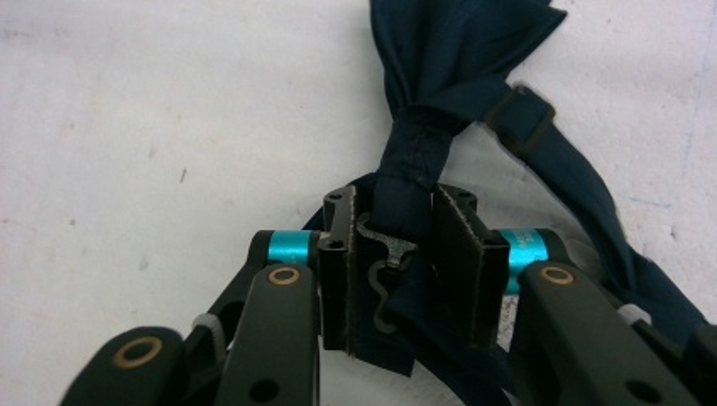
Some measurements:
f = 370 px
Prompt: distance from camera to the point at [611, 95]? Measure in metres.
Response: 0.107

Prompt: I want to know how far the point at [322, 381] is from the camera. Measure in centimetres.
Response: 10.9

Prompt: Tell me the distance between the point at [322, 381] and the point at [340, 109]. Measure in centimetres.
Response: 8.4

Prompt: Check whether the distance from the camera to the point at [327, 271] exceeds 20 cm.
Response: Nope.

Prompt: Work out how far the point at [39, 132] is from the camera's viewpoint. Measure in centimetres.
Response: 13.2

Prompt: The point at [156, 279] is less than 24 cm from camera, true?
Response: Yep.

